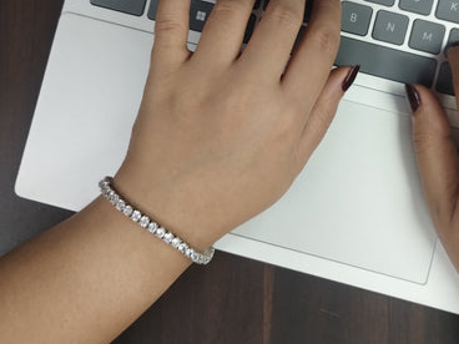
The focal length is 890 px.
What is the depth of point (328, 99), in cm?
44.8
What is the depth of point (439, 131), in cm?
45.1
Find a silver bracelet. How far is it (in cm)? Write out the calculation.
Pixel: (154, 224)
Edges: (99, 186), (208, 262)
Size in the image = √((208 - 99)² + (262 - 186)²) = 133 px
Real size ≈ 6.4 cm
Distance from the camera = focal length · real size / size in the image = 890 · 6.4 / 133 = 42.8 cm
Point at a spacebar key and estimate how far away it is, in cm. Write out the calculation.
Pixel: (387, 61)
Edges: (339, 50), (433, 74)
Size in the image = √((433 - 339)² + (74 - 50)²) = 97 px
Real size ≈ 4.9 cm
Distance from the camera = focal length · real size / size in the image = 890 · 4.9 / 97 = 45.0 cm
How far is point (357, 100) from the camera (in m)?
0.459
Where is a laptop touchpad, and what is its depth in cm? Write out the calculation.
Pixel: (357, 198)
Edges: (319, 256), (407, 116)
Size in the image = √((407 - 319)² + (256 - 116)²) = 165 px
Real size ≈ 8.5 cm
Distance from the camera = focal length · real size / size in the image = 890 · 8.5 / 165 = 45.8 cm
